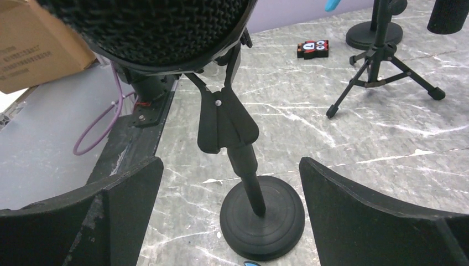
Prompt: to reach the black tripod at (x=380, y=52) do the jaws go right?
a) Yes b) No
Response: a

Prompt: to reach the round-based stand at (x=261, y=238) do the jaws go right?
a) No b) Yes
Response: b

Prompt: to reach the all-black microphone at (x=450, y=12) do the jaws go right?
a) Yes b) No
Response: a

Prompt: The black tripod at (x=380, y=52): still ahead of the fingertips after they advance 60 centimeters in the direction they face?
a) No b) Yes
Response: a

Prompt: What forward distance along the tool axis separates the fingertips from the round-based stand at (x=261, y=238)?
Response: 0.6 centimeters

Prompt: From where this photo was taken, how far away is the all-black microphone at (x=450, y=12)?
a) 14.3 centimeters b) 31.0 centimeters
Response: b

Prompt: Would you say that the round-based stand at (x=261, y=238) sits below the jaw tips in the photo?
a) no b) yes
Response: b

